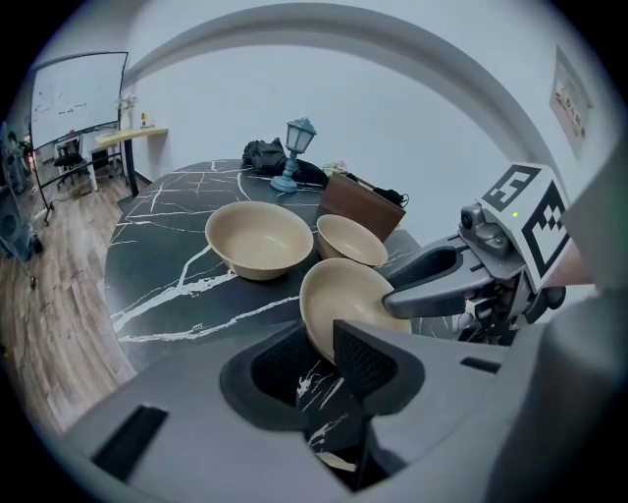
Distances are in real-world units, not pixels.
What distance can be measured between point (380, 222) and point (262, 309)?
321 millimetres

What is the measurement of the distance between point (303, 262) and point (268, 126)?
2.548ft

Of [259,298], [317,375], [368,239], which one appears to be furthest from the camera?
[368,239]

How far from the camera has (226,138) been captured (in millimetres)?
648

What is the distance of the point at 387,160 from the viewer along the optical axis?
548mm

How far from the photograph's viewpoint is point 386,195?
0.350m

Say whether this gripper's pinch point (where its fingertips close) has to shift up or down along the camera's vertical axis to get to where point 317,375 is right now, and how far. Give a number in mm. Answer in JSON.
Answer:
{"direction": "down", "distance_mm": 60}

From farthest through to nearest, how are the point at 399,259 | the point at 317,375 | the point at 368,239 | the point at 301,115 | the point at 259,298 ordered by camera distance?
1. the point at 301,115
2. the point at 399,259
3. the point at 368,239
4. the point at 259,298
5. the point at 317,375

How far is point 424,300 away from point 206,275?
0.703ft

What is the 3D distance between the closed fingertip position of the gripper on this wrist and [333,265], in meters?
0.060

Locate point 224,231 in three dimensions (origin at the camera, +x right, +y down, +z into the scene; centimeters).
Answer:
(-10.7, -2.1, 15.8)

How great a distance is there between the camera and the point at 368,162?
0.577 m

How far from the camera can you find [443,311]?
0.096m

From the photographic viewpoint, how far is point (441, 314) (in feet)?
0.322

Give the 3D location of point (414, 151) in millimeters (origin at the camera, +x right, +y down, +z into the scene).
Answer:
(426, -417, 492)

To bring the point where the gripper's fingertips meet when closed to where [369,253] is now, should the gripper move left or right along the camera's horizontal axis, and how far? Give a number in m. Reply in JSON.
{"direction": "right", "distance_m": 0.083}

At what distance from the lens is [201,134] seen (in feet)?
2.076

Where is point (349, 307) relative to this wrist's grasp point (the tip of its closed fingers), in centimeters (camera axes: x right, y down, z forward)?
(3.3, 1.4, 5.3)

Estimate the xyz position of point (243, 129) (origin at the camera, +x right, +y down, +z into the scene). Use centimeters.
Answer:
(-38.0, -64.4, 61.7)

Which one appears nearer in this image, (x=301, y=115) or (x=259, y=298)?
(x=259, y=298)

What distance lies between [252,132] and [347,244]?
808 mm

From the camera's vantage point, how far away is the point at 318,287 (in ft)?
0.504

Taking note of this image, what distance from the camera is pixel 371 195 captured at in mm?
319

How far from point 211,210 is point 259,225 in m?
0.104

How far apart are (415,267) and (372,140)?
62.7 centimetres

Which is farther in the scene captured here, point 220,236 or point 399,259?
point 399,259
